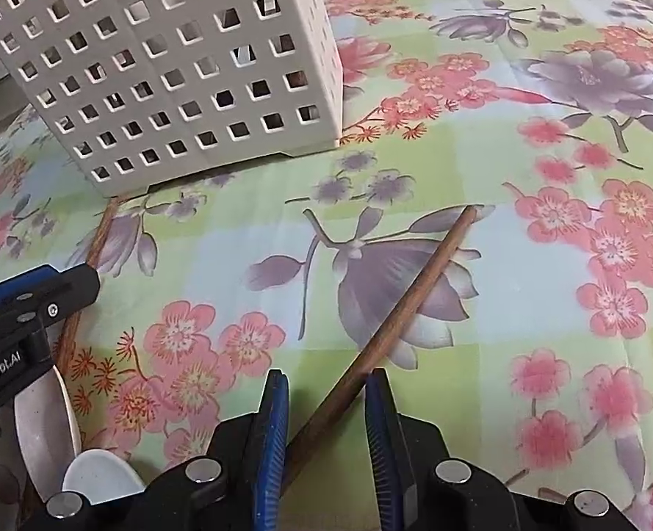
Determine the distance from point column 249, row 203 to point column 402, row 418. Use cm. I'd say 13 centimeters.
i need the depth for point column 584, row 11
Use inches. About 10 inches.
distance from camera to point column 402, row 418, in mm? The camera is 99 millimeters from point column 402, row 418.
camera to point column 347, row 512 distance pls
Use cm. Somewhere near 11 centimeters.
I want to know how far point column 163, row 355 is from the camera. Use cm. The camera is 16 centimeters from point column 163, row 355.
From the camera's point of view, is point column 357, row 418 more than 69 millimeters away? yes
